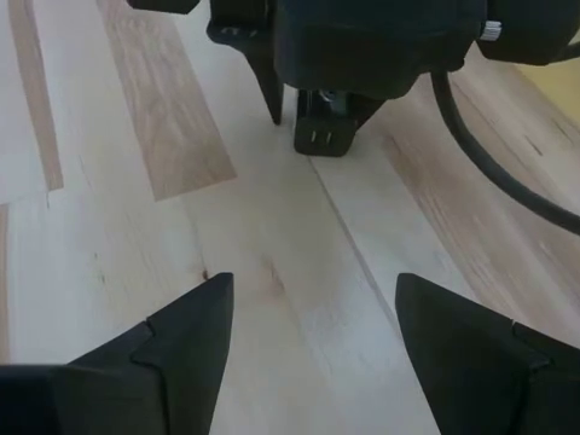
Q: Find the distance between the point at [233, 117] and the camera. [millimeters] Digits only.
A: 240
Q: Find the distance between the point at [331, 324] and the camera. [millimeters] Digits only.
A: 184
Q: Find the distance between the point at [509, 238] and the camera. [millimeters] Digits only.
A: 214
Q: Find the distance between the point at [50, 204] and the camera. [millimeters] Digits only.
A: 202
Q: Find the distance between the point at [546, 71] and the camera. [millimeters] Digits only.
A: 279
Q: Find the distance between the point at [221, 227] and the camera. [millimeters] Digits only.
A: 204
